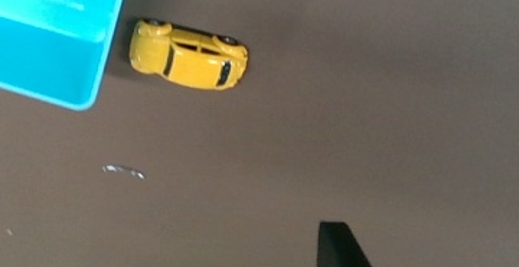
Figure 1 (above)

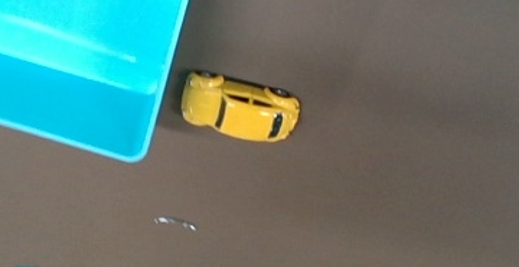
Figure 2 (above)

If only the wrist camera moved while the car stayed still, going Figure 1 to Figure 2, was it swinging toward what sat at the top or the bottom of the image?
the top
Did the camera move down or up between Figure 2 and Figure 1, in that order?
down
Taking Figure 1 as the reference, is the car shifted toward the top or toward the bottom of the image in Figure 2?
toward the bottom
